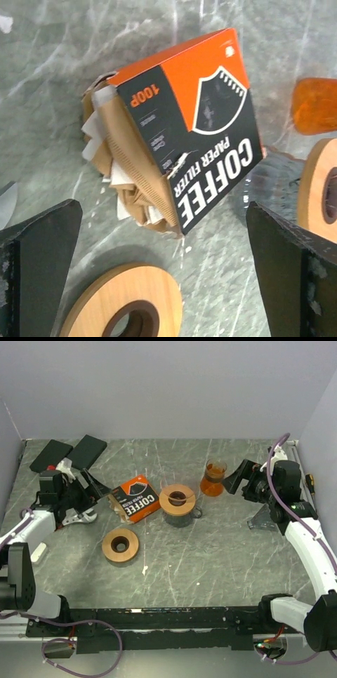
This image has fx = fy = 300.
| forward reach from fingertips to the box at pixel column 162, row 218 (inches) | 2.1 |
